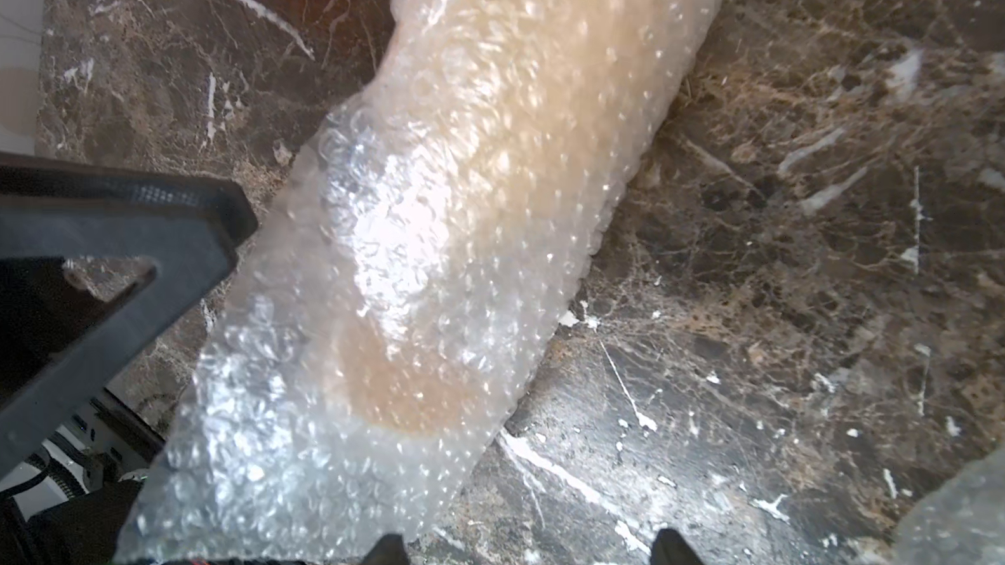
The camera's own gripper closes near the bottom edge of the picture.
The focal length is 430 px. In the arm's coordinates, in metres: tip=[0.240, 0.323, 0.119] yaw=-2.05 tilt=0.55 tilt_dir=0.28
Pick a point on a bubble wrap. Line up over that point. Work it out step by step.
Bubble wrap: pixel (414, 268)
Where the gripper would land: (623, 414)
Gap right in the image ≈ -0.047 m
Gap up in the image ≈ 0.060 m
Image right, in the arm's axes = (cos(yaw), sin(yaw)) = (cos(-2.05), sin(-2.05)) = (-0.461, -0.887)
Image up, in the arm's axes = (-sin(yaw), cos(yaw)) = (0.887, -0.461)
Move = gap right · image right + gap up · image up = -0.047 · (-0.461, -0.887) + 0.060 · (0.887, -0.461) = (0.075, 0.014) m
Goal = tip + move = (0.240, 0.323) + (0.075, 0.014) = (0.315, 0.337) m
Distance to move = √(0.075² + 0.014²) = 0.076 m
Lined up before moving (within 0.02 m)? 0.076 ≥ 0.02, so no
